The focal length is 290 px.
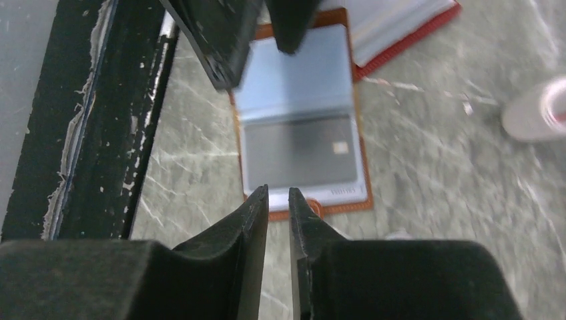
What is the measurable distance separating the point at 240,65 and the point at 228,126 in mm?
128

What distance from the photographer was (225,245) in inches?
3.00

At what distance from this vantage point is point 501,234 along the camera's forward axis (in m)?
0.22

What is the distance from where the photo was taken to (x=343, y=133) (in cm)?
22.7

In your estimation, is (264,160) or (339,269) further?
(264,160)

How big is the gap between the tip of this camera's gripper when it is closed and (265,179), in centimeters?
8.3

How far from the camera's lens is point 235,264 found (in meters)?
0.06

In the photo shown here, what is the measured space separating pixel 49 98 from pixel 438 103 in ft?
1.14

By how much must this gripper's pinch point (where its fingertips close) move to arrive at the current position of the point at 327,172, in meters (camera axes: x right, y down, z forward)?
(0.036, -0.008, 0.077)

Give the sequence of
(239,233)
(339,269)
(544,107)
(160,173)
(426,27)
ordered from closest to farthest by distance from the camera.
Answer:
(339,269) < (239,233) < (544,107) < (426,27) < (160,173)

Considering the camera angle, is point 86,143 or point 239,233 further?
point 86,143

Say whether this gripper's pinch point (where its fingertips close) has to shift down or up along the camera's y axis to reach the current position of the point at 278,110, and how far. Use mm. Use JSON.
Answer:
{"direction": "up", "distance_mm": 58}

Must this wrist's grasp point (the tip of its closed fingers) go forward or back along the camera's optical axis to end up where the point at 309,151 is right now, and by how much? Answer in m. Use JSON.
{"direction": "forward", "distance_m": 0.079}

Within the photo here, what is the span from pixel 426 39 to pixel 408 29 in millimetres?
22

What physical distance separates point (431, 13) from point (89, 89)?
0.30 metres

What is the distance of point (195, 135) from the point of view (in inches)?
10.00

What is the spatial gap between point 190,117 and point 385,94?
16.8cm

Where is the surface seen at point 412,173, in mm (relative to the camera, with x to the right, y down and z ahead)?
(99, 12, 231)

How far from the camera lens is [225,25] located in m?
0.12

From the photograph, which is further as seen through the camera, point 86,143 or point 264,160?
point 86,143

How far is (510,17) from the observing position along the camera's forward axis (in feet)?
0.76

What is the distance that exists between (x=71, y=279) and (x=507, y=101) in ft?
0.93

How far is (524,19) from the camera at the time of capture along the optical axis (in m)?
0.23

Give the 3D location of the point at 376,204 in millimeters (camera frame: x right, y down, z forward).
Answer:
(71, 37, 233)

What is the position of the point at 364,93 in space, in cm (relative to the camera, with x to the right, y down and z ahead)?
(6.3, -5.4, 24.0)

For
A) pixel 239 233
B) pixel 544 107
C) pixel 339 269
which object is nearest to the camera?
pixel 339 269

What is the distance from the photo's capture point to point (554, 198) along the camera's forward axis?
218mm
